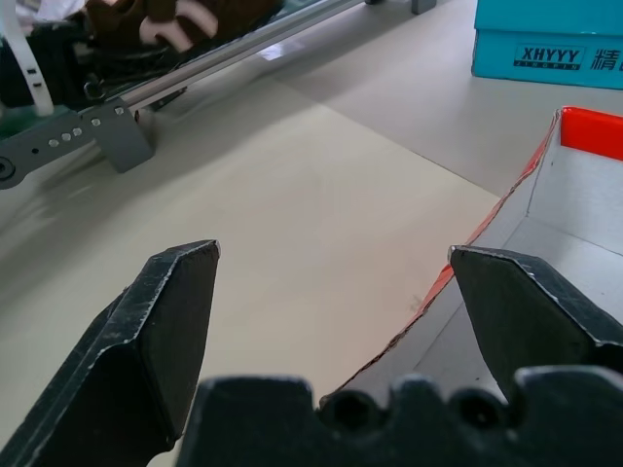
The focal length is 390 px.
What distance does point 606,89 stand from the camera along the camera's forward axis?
1.118 feet

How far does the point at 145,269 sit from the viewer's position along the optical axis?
2.89 inches

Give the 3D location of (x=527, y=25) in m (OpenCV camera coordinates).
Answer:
(0.192, -0.182, 0.338)

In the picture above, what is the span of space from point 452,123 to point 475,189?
0.094 m

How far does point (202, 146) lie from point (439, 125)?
226 millimetres

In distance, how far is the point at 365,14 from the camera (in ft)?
1.851

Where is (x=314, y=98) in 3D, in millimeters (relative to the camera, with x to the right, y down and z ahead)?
(8, -145, 420)

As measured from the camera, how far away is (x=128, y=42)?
324 millimetres

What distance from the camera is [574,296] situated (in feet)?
0.224

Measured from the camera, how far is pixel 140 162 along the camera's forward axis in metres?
0.382

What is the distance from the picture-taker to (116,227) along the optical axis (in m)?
0.320

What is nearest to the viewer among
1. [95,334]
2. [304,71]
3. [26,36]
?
[95,334]

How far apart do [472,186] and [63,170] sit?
15.39 inches

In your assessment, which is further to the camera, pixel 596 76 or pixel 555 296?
pixel 596 76

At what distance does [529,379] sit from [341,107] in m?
0.377

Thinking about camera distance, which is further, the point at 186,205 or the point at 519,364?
the point at 186,205

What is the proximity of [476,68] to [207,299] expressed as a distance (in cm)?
39.3

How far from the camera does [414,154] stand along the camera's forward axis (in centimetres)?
32.4

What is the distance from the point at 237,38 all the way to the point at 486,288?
0.392 m

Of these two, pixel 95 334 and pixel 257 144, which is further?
pixel 257 144

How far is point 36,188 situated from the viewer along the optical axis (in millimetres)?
382

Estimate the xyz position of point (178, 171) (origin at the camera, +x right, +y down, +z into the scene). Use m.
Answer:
(-0.121, -0.057, 0.362)

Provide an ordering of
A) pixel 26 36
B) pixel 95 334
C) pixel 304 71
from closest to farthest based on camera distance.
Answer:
1. pixel 95 334
2. pixel 26 36
3. pixel 304 71
